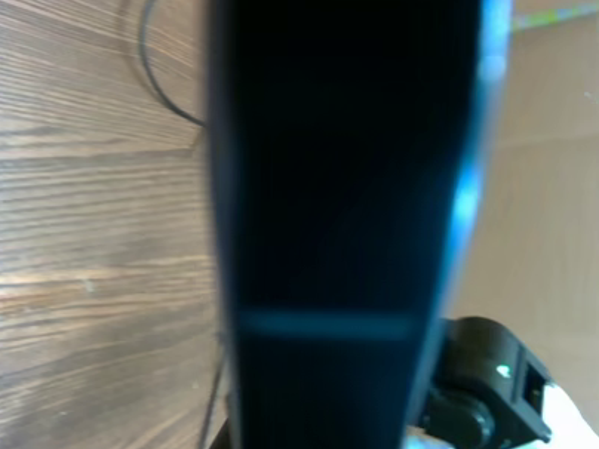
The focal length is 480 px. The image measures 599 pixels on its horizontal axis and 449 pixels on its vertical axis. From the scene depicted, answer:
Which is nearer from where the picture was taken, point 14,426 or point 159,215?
point 14,426

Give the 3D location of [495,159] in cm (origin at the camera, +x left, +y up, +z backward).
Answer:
(-38.4, 12.8, -95.2)

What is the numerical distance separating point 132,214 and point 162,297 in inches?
3.56

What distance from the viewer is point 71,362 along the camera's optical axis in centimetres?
39.6

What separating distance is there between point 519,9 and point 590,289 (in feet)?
1.698

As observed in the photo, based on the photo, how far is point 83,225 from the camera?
415 mm

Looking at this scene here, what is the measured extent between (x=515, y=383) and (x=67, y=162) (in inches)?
15.03

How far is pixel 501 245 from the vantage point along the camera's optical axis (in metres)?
0.950

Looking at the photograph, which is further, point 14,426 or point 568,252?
point 568,252

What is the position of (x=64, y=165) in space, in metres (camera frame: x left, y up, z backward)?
(0.199, 0.050, -0.402)

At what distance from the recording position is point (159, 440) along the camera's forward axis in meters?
0.470

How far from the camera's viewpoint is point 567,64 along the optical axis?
2.918 feet

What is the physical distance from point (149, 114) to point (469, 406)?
39.3 centimetres

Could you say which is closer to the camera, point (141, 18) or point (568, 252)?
point (141, 18)

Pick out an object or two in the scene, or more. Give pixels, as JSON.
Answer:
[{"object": "phone", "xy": [349, 184]}]

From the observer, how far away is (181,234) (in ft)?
1.696

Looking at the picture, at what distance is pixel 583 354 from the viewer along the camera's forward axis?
885 millimetres

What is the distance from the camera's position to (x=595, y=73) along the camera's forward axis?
2.848 feet
